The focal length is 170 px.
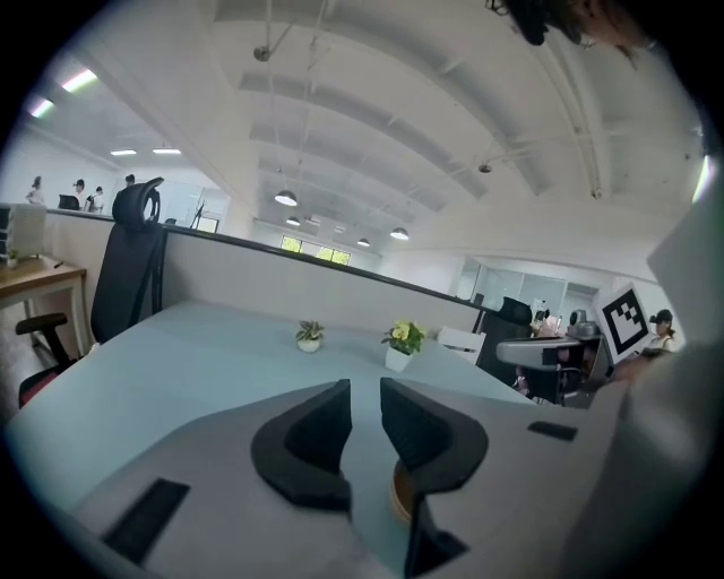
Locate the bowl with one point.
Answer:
[399, 493]

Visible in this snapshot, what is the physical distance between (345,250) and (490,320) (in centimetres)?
472.5

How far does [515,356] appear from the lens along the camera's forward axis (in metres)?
0.156

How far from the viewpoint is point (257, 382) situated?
0.277 m

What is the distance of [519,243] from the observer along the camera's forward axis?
7.768 feet

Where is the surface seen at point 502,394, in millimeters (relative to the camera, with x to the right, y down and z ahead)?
(475, 353, 433)

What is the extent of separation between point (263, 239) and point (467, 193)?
5.684 meters

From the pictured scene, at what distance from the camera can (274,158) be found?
328.2 cm

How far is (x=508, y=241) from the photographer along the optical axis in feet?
8.411

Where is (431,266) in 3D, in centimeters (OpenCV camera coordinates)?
(180.3, -67.5, 435.5)

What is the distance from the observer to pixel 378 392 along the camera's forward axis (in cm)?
36.1

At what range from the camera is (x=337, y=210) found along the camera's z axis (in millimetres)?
5241

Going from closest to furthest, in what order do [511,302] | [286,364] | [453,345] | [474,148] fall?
[286,364] < [453,345] < [511,302] < [474,148]

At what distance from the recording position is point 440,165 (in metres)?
2.742

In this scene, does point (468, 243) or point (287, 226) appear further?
point (287, 226)

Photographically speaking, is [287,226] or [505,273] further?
[287,226]

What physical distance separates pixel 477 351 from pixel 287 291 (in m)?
1.143

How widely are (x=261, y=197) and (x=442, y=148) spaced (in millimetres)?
5036
